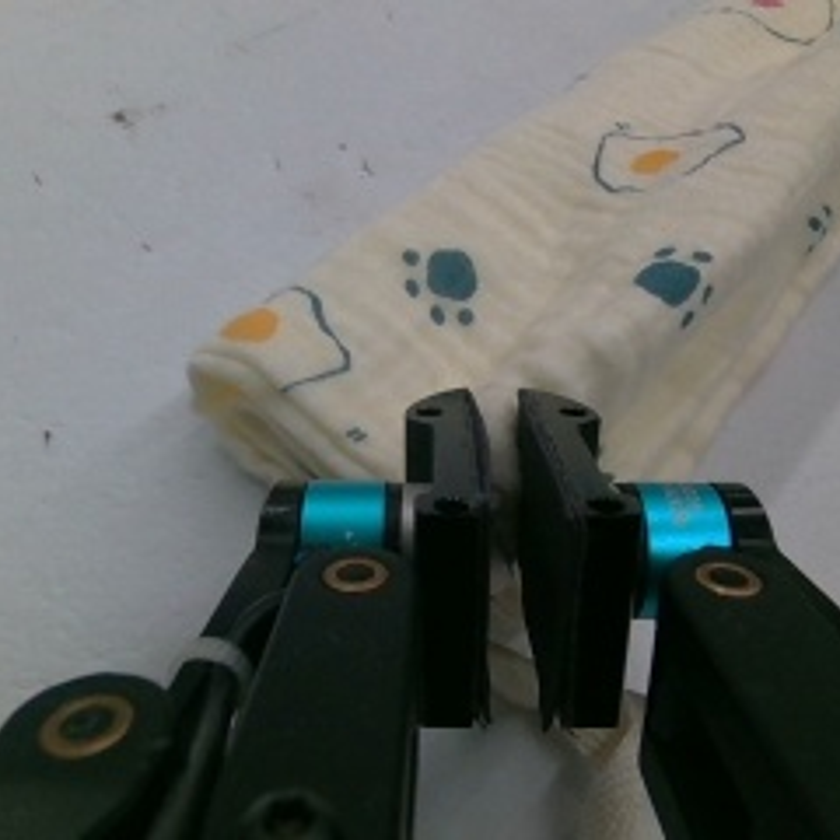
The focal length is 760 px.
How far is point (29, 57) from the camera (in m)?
0.188
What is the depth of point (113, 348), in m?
0.144
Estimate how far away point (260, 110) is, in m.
0.188
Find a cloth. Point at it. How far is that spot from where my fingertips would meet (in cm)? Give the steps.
Where the fingertips would meet: at (485, 470), depth ≈ 11.4 cm
Cloth: at (596, 271), depth ≈ 13.4 cm
Forward = object depth - fingertip depth = 13.4 - 11.4 = 2.0 cm
Right of the fingertips ≈ 2.1 cm
Down from the fingertips ≈ -3.4 cm
Distance = sqrt(forward^2 + right^2 + down^2) = sqrt(2.0^2 + 2.1^2 + (-3.4)^2) = 4.5 cm
